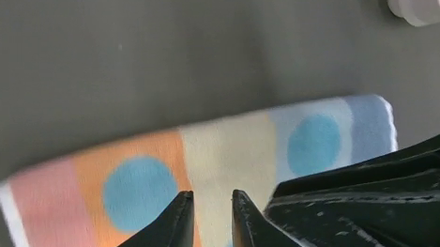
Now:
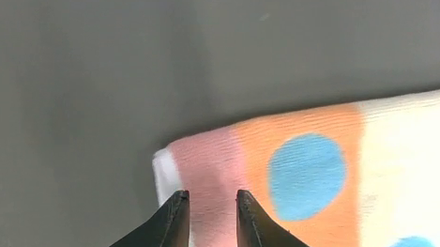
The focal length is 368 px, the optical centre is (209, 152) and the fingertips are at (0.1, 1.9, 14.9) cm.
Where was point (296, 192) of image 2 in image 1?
[128, 208]
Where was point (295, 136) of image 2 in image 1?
[125, 159]
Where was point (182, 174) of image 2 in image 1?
[25, 199]
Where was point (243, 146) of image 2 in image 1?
[79, 171]
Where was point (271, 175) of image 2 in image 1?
[104, 194]
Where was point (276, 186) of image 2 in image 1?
[109, 204]
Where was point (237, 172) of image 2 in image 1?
[74, 194]
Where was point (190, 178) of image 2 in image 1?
[33, 203]
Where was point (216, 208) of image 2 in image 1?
[56, 228]
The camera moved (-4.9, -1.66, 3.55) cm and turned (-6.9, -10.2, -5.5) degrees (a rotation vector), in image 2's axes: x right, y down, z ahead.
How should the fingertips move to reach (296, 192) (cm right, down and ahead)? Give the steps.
Same point in image 1: (128, 208)
Lens distortion: small
Without the rotation = (128, 208) rotated by (6.9, 10.2, 5.5) degrees = (193, 158)
Shift in x = 193 - 296 = -103 px
Pixels from centre = 193 - 209 = -16 px
Depth = (focal length × move right - pixels from centre × move ahead) / shift = (368 × (-4.9) - (-16) × 3.55) / (-103) = (-1803.2 - (-56.8)) / (-103) = -1746.4 / (-103) = 17.0 cm
Right of the camera = (x - centre x) × depth / focal length = (296 - 209) × 17.0 / 368 = 4.0 cm
Down from the camera = (y - centre y) × depth / focal length = (192 - 152) × 17.0 / 368 = 1.8 cm
From the fingertips = (right, down, depth) - fingertips = (4.0, 1.8, 17.0) - (0.1, 1.9, 14.9) = (3.9, -0.1, 2.1) cm
Would the fingertips close on that exact spot? maybe
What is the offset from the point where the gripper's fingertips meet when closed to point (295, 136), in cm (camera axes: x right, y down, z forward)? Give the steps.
Same point in image 1: (125, 159)
Lens distortion: small
Without the rotation = (125, 159) rotated by (6.9, 10.2, 5.5) degrees = (193, 110)
Shift in x = 193 - 295 = -102 px
Pixels from centre = 193 - 209 = -16 px
Depth = (focal length × move right - pixels from centre × move ahead) / shift = (368 × (-4.9) - (-16) × 3.55) / (-102) = (-1803.2 - (-56.8)) / (-102) = -1746.4 / (-102) = 17.1 cm
Right of the camera = (x - centre x) × depth / focal length = (295 - 209) × 17.1 / 368 = 4.0 cm
Down from the camera = (y - centre y) × depth / focal length = (136 - 152) × 17.1 / 368 = -0.7 cm
From the fingertips = (right, down, depth) - fingertips = (4.0, -0.7, 17.1) - (0.1, 1.9, 14.9) = (3.9, -2.6, 2.2) cm
Would the fingertips close on that exact spot? no
